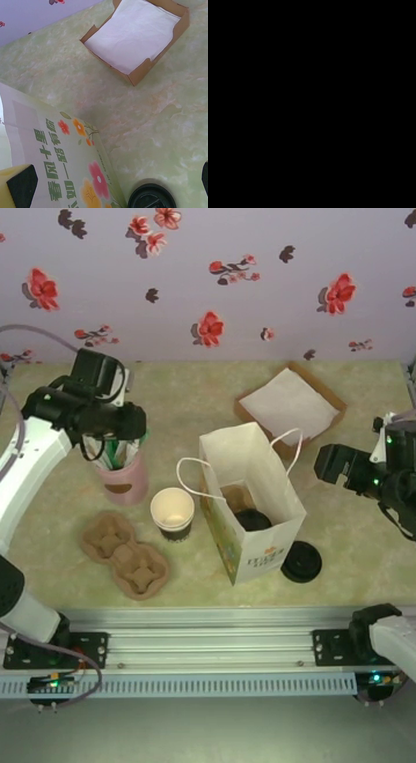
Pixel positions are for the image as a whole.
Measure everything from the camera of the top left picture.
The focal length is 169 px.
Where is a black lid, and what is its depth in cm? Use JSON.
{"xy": [151, 198], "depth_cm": 30.7}
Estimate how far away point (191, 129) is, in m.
0.34
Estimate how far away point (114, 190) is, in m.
0.33
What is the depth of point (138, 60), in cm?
41.4
